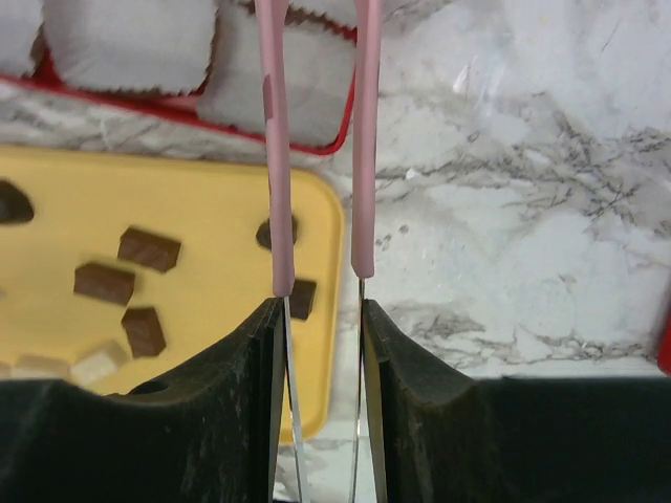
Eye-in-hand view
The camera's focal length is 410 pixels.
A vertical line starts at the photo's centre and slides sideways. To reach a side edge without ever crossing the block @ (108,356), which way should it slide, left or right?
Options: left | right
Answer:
right
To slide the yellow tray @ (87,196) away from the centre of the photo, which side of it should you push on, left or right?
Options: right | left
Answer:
right
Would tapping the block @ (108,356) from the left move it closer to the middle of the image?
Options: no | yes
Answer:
yes
